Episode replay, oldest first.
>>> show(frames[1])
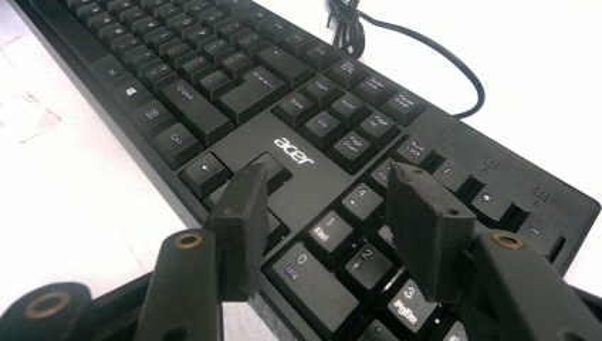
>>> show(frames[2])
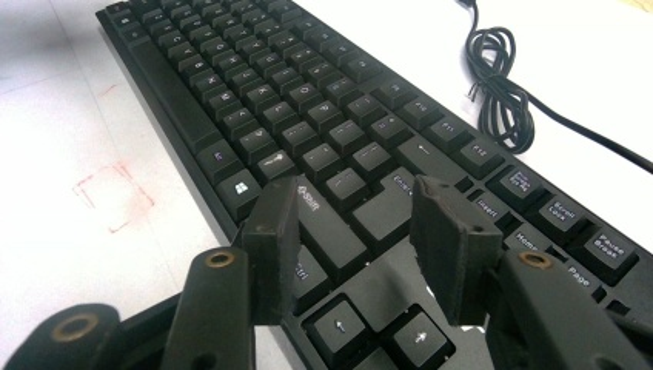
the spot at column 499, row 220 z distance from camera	13.3 cm
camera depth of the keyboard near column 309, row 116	17.4 cm
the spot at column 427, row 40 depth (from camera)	25.0 cm
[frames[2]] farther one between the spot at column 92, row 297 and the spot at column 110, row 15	the spot at column 110, row 15
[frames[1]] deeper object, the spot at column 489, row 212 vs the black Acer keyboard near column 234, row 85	the black Acer keyboard near column 234, row 85
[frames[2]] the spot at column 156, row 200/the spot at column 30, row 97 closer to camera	the spot at column 156, row 200
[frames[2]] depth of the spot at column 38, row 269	15.0 cm
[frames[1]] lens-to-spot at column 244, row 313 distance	12.2 cm
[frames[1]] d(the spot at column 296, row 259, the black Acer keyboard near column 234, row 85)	10.4 cm
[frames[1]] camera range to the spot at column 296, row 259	11.6 cm
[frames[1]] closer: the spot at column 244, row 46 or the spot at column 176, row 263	the spot at column 176, row 263
